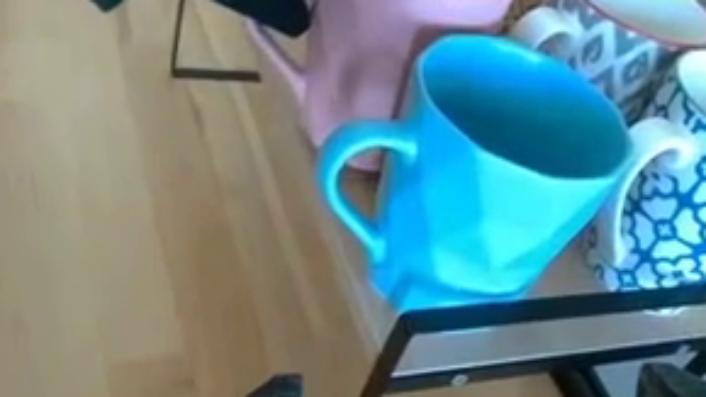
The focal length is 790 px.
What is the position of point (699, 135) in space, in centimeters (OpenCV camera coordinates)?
(14.1, -2.5, 32.1)

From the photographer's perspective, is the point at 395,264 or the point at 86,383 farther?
the point at 86,383

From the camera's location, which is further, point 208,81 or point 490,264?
point 208,81

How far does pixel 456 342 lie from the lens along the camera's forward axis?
30.8 centimetres

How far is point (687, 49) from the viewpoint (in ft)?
1.192

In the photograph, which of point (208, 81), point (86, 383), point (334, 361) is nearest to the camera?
point (86, 383)

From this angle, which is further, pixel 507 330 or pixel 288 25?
pixel 288 25

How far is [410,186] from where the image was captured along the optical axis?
297 mm

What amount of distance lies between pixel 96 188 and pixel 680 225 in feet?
1.247

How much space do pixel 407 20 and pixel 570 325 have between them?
14.4 centimetres

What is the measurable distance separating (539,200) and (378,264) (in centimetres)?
8.2

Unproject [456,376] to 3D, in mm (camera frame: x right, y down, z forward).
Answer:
(44, 74, 325)

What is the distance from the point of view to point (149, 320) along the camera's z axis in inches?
18.90

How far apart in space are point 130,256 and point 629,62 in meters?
0.322

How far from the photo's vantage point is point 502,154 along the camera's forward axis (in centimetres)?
34.9

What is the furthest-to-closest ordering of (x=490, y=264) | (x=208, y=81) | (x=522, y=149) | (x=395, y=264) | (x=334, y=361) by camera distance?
(x=208, y=81), (x=334, y=361), (x=522, y=149), (x=395, y=264), (x=490, y=264)

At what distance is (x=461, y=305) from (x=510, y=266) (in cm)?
2.4

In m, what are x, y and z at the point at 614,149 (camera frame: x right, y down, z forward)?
(0.100, -0.018, 0.303)

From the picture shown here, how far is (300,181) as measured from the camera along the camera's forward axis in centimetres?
61.3

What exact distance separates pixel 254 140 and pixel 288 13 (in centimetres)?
28.8

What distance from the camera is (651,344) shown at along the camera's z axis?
366 millimetres

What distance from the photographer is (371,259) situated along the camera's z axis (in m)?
0.331

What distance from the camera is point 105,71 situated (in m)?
0.645
